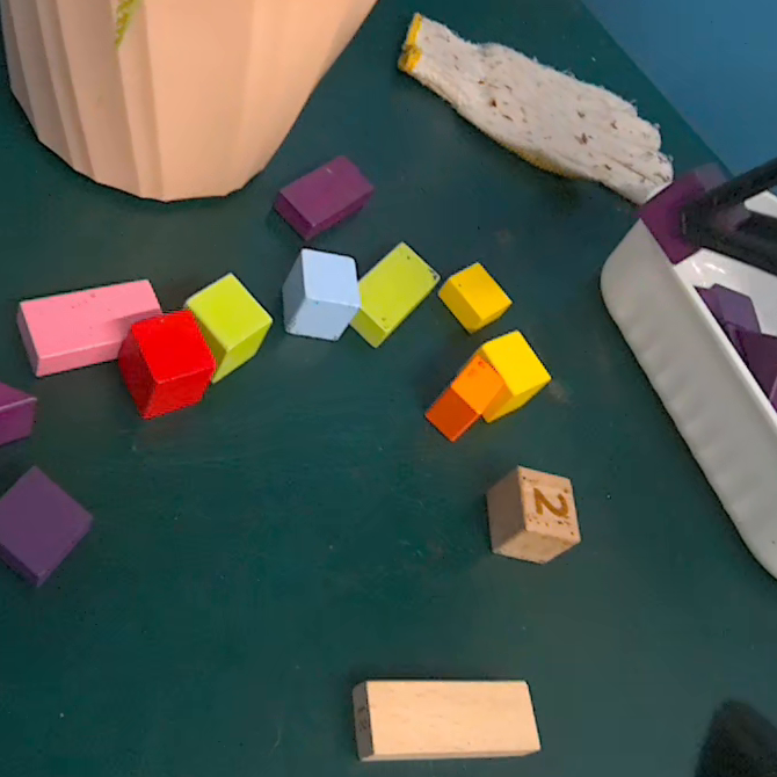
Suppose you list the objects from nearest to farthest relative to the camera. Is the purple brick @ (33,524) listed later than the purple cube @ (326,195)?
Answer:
no
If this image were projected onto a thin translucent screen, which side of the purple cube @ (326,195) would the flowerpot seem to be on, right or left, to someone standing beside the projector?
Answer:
left
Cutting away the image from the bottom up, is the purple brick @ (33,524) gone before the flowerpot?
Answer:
yes
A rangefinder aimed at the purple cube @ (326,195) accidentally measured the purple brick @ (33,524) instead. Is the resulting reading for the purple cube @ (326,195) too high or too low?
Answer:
too low
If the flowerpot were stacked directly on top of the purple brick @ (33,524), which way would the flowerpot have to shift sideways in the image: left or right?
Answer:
left
